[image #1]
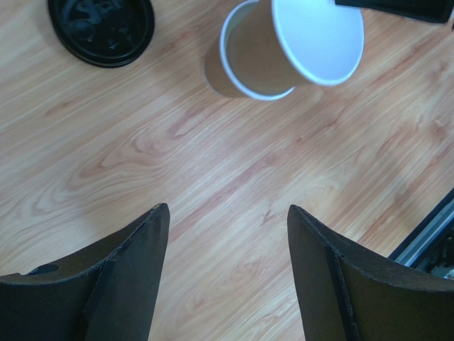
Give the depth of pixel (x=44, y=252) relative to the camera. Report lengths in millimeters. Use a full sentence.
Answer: Along the camera's viewing axis, pixel (x=44, y=252) is 305 mm out.
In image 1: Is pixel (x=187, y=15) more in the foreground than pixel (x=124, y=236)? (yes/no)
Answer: no
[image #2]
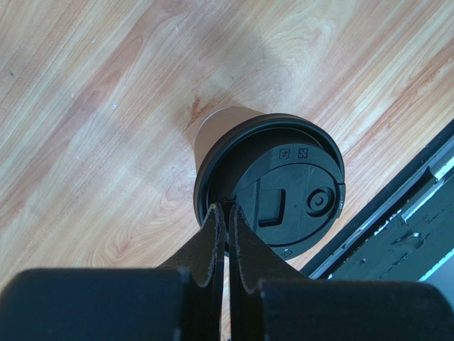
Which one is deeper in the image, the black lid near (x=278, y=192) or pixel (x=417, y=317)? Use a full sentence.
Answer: For pixel (x=417, y=317) versus the black lid near (x=278, y=192), the deeper object is the black lid near (x=278, y=192).
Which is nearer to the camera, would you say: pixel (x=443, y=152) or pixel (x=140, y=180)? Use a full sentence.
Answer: Of pixel (x=443, y=152) and pixel (x=140, y=180), the one in front from the camera's view is pixel (x=140, y=180).
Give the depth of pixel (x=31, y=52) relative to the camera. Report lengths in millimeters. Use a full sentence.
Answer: The picture puts pixel (x=31, y=52) at a depth of 198 mm.
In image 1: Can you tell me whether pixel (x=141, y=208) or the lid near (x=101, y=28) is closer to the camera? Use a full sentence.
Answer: Between pixel (x=141, y=208) and the lid near (x=101, y=28), the one more in the foreground is the lid near (x=101, y=28).
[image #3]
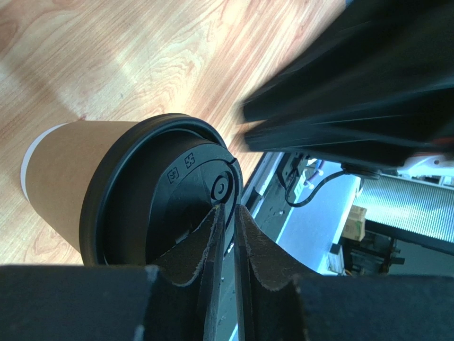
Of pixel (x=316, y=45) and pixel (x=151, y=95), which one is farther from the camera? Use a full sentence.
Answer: Between pixel (x=151, y=95) and pixel (x=316, y=45), the one lying at greater depth is pixel (x=151, y=95).
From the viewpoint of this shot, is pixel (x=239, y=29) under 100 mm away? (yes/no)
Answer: no
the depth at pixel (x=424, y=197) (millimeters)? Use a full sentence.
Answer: Relative to the camera, pixel (x=424, y=197) sits at a depth of 3989 mm.
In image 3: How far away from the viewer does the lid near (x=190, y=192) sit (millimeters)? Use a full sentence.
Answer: The scene depth at the lid near (x=190, y=192) is 130 mm.
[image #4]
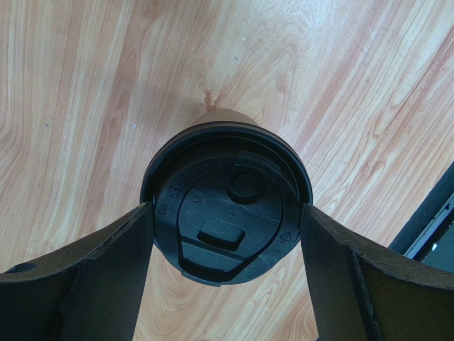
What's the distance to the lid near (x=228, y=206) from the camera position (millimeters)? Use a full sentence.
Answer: The camera is separated from the lid near (x=228, y=206) by 144 mm.
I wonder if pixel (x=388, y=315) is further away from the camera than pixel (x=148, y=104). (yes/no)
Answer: no
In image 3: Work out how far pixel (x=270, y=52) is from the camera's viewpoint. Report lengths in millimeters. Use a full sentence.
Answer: The camera is separated from pixel (x=270, y=52) by 368 mm.
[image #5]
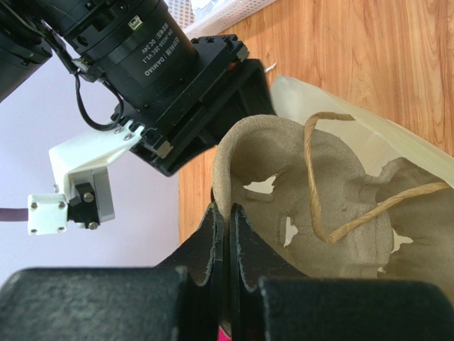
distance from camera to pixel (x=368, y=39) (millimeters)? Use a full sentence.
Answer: The camera sees pixel (x=368, y=39) at a depth of 474 mm.
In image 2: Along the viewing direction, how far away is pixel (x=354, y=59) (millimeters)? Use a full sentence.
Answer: The estimated depth of pixel (x=354, y=59) from the camera is 254 mm.
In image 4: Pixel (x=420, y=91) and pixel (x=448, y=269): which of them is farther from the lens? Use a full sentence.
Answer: In terms of distance to the camera, between pixel (x=420, y=91) and pixel (x=448, y=269) the larger belongs to pixel (x=448, y=269).
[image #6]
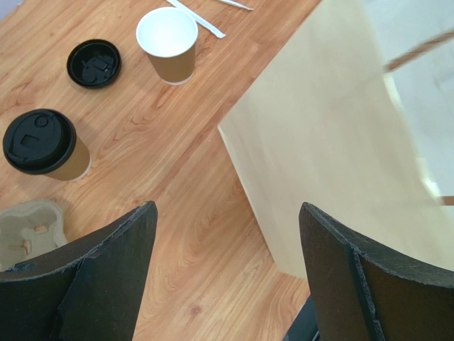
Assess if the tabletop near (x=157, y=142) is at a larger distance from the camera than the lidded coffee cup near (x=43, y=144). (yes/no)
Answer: yes
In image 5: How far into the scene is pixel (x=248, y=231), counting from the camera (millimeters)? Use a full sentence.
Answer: Pixel (x=248, y=231) lies at roughly 105 mm from the camera.
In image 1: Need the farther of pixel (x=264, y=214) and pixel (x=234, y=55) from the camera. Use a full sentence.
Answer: Of pixel (x=264, y=214) and pixel (x=234, y=55), the one sitting further away is pixel (x=264, y=214).
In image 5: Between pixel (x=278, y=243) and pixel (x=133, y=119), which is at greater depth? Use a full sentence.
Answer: Measured from the camera, the farther of pixel (x=278, y=243) and pixel (x=133, y=119) is pixel (x=133, y=119).
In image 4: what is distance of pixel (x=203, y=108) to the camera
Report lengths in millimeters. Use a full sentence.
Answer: Measured from the camera, pixel (x=203, y=108) is 228 mm away.
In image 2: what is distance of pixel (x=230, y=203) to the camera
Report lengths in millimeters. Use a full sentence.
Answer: The picture puts pixel (x=230, y=203) at a depth of 146 mm.
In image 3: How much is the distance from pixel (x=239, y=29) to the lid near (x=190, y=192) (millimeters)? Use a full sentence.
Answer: The actual distance between pixel (x=239, y=29) and the lid near (x=190, y=192) is close to 232 mm.
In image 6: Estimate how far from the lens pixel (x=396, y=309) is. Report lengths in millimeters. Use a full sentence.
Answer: The picture puts pixel (x=396, y=309) at a depth of 63 mm.
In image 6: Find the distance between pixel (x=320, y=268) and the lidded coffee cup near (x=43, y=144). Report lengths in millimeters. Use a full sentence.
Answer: A straight line from pixel (x=320, y=268) to the lidded coffee cup near (x=43, y=144) would be 379 mm long.
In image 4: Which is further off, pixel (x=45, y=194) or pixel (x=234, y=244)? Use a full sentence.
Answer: Of pixel (x=45, y=194) and pixel (x=234, y=244), the more remote from the camera is pixel (x=45, y=194).
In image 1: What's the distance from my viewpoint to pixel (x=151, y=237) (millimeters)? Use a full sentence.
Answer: Seen from the camera, pixel (x=151, y=237) lies at a depth of 114 mm.
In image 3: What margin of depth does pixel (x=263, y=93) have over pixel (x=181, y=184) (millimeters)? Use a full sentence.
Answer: Along the viewing axis, pixel (x=263, y=93) lies beyond pixel (x=181, y=184) by 21 mm.
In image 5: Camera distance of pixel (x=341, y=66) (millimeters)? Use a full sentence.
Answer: Relative to the camera, pixel (x=341, y=66) sits at a depth of 507 mm.
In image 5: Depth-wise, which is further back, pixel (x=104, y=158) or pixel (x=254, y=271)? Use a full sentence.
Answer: When pixel (x=104, y=158) and pixel (x=254, y=271) are compared by camera distance, the farther is pixel (x=104, y=158).
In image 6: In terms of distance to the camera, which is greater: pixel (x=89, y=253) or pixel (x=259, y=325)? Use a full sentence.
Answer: For pixel (x=89, y=253) versus pixel (x=259, y=325), the deeper object is pixel (x=259, y=325).
